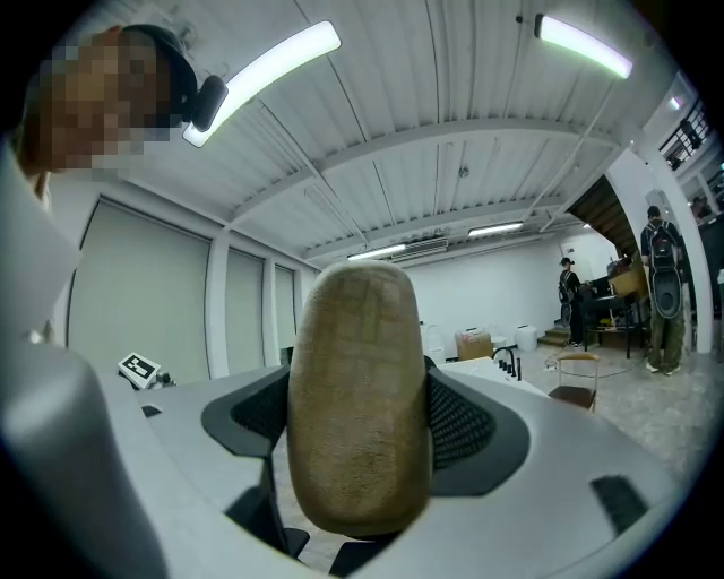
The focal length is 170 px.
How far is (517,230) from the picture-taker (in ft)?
10.263

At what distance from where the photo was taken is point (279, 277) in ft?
10.771

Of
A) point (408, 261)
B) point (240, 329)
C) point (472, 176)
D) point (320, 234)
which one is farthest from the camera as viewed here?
point (408, 261)

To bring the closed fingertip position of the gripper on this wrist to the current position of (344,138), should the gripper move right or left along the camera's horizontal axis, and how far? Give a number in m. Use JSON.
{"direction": "left", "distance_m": 0.165}

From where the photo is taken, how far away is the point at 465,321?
3.665 metres

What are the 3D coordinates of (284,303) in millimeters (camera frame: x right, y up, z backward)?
(-1577, -352, -3275)

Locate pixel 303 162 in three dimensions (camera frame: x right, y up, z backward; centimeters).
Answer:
(-62.3, 132.0, -153.1)

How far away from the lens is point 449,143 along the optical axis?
1401mm

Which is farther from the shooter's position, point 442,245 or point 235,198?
point 442,245

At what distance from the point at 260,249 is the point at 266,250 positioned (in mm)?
126

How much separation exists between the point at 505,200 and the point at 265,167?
3.696 metres

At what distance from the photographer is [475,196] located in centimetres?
228.4

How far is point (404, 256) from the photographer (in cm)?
388.7

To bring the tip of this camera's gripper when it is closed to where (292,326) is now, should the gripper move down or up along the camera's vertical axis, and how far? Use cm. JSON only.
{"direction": "down", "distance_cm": 78.2}

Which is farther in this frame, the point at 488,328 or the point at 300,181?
the point at 488,328

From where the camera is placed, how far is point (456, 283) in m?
3.853

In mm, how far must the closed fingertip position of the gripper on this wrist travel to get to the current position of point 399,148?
1833

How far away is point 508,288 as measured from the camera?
3.383 m

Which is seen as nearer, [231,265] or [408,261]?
[231,265]

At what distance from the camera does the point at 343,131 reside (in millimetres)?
1263

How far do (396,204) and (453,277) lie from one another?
2465mm

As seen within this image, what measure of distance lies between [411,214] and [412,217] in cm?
11.1

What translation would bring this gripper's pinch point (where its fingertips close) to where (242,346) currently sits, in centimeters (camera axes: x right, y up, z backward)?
(-175.1, -83.5, -202.7)

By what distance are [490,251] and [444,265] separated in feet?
4.129

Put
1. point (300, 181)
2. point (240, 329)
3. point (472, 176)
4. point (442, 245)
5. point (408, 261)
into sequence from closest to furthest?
1. point (300, 181)
2. point (472, 176)
3. point (240, 329)
4. point (442, 245)
5. point (408, 261)

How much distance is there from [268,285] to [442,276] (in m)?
3.830

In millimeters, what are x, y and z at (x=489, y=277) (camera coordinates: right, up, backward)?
(3073, 210, -3585)
